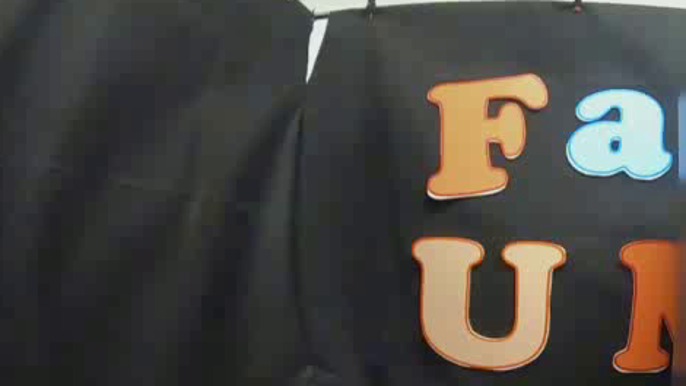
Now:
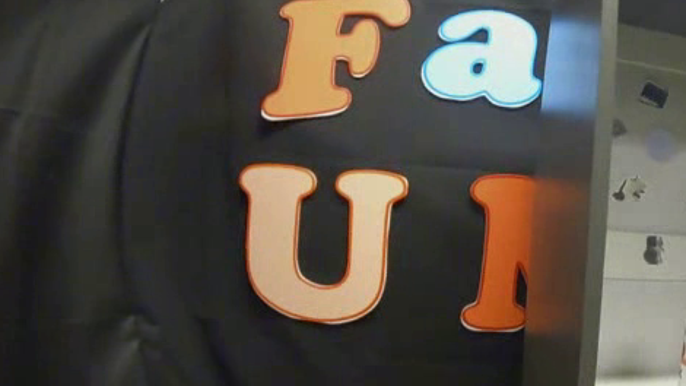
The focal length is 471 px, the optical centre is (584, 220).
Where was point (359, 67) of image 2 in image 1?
[511, 149]
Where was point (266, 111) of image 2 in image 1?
[432, 191]
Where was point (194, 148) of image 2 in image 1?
[363, 223]
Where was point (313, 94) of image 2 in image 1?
[472, 175]
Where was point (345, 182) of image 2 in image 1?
[510, 252]
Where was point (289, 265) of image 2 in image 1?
[461, 322]
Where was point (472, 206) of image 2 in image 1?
[621, 269]
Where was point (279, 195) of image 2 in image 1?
[450, 264]
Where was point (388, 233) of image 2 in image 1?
[550, 294]
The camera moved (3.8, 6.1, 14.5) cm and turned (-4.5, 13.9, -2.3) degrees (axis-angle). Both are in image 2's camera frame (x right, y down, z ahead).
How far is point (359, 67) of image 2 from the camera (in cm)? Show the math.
Same point in image 1: (511, 149)
Lens distortion: too large to triangulate
Depth: about 74.8 cm
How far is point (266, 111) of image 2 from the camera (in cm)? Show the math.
Same point in image 1: (432, 191)
Lens distortion: too large to triangulate
Depth: about 67.7 cm
